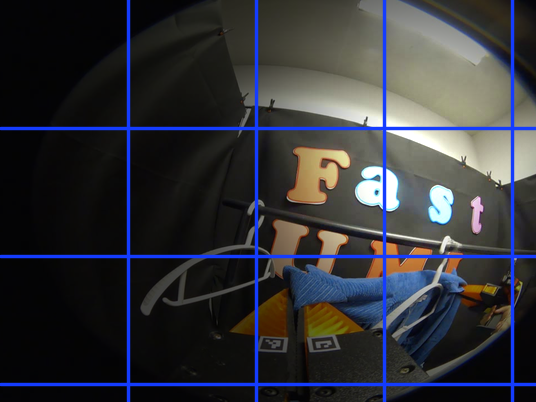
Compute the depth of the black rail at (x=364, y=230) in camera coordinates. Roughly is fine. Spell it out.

twenty-four centimetres

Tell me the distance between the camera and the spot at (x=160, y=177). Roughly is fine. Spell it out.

fifty-one centimetres

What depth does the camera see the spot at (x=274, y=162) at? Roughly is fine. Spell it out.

ninety centimetres

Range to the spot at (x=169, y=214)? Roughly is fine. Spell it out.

fifty-eight centimetres

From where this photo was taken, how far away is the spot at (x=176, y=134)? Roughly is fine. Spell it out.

fifty-one centimetres

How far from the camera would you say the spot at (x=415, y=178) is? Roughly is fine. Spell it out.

seventy-four centimetres

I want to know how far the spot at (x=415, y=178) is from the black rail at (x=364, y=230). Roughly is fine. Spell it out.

eighty-five centimetres

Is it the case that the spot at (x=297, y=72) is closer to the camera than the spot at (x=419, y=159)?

no

